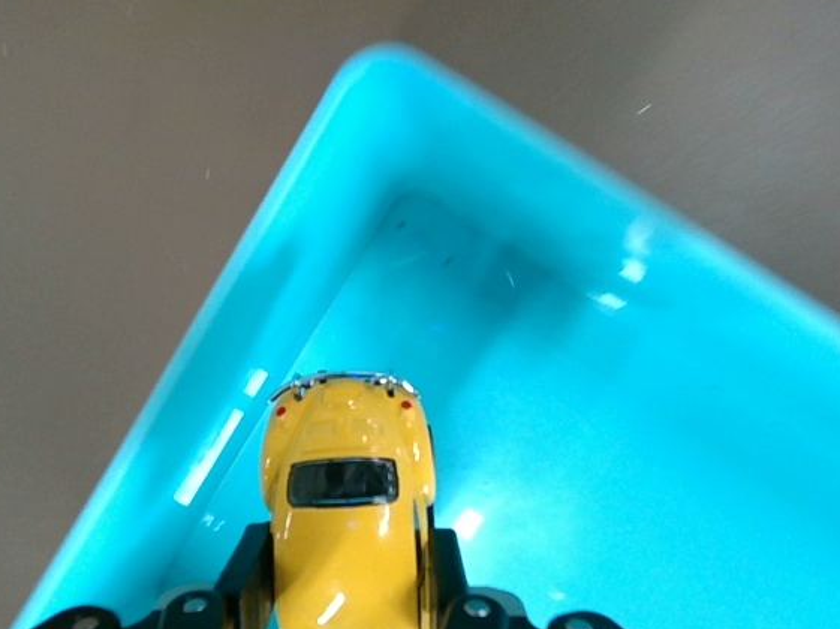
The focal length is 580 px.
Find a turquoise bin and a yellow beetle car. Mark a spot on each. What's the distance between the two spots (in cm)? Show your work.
Turquoise bin: at (647, 411), depth: about 23.3 cm
Yellow beetle car: at (348, 478), depth: about 13.5 cm
Gap across the image: about 11.4 cm
Depth gap = 23.3 - 13.5 = 9.8 cm
Distance = sqrt(gap across the image^2 + depth gap^2) = sqrt(11.4^2 + 9.8^2) = 15.0 cm
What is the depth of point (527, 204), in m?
0.190
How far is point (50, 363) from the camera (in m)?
0.258
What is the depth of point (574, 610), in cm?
24.3
